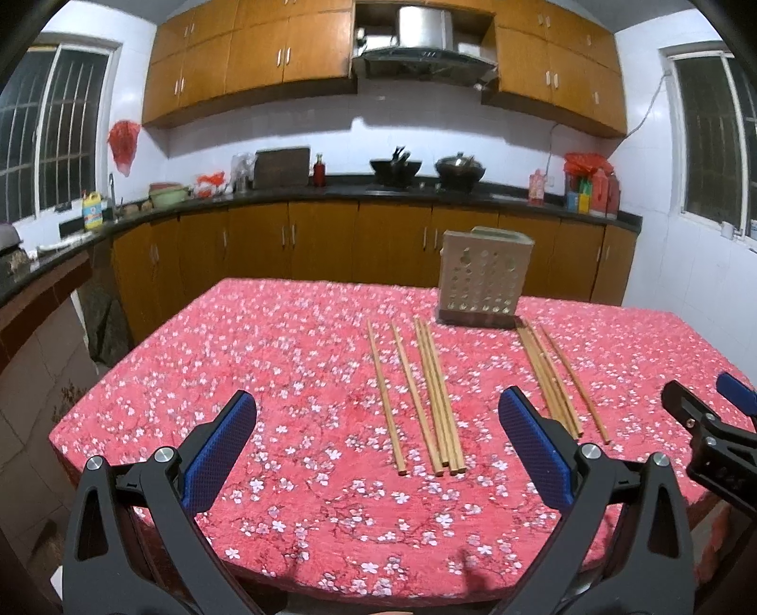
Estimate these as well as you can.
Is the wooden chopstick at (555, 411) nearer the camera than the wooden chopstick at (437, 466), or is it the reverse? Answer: The wooden chopstick at (437, 466)
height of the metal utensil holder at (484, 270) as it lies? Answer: ~14.2 cm
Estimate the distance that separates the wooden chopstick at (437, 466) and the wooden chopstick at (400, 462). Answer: ~3.1 cm
